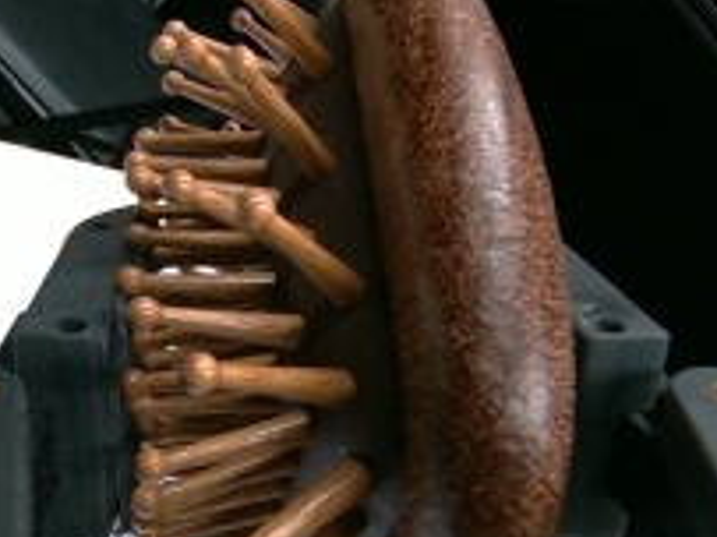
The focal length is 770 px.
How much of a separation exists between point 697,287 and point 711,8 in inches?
15.55

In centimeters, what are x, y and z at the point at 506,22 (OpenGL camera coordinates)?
(24.8, 42.0, -135.5)

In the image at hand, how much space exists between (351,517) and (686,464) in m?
0.032

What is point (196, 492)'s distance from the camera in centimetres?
8.0

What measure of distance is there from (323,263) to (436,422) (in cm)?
2.3

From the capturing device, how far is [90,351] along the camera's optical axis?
0.257 ft

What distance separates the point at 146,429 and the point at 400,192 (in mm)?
38

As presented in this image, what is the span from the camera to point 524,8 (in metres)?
1.339

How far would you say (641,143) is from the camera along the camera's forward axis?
1.244 meters

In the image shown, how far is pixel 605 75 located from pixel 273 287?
1.282 metres

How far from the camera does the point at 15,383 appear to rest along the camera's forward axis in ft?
0.242

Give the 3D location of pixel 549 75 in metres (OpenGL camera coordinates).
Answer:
(0.310, 0.319, -1.321)

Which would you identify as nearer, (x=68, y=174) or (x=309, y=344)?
(x=309, y=344)

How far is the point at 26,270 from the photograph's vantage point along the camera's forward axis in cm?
41.2

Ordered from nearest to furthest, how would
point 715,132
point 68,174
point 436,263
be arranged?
point 436,263, point 68,174, point 715,132

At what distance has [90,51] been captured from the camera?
38.26 inches

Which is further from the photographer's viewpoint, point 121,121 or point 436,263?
point 121,121

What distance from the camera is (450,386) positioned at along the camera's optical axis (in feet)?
0.215

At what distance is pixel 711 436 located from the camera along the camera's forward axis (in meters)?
0.074

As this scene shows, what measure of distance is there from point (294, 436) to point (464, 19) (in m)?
0.046

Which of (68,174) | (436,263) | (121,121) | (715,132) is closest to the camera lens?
(436,263)

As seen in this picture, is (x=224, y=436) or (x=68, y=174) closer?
(x=224, y=436)

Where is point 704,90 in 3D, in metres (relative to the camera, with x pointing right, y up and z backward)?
(0.501, 0.261, -1.196)
